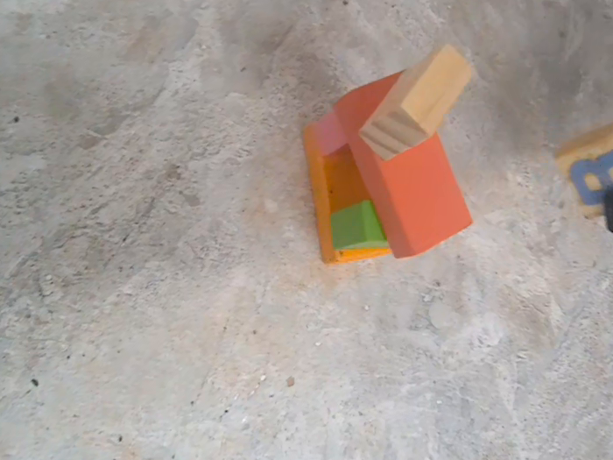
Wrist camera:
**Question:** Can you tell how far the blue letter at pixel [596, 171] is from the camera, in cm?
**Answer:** 24 cm

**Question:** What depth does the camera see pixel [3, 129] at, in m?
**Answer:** 0.22 m

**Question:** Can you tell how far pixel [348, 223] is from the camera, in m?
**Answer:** 0.24 m

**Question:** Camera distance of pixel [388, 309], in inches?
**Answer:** 11 in

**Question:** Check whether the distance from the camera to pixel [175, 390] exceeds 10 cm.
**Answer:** yes

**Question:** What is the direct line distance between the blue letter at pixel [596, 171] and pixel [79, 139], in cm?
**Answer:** 21 cm

